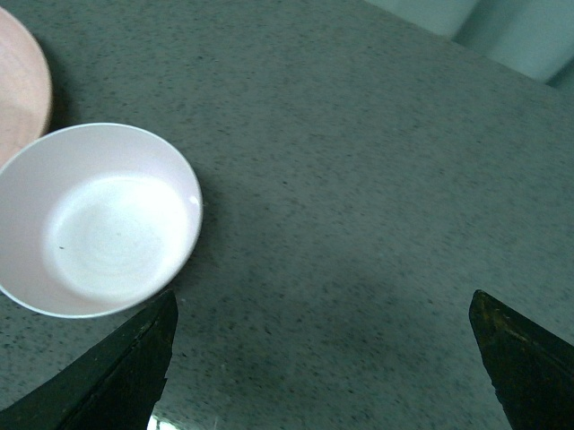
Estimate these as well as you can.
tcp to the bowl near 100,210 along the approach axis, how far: 6 inches
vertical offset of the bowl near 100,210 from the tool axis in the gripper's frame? down 2 inches
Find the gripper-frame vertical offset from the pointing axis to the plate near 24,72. up 1 inch
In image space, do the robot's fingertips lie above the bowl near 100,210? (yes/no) no
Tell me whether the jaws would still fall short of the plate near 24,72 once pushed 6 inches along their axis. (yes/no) yes
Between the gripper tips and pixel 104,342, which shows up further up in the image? the gripper tips
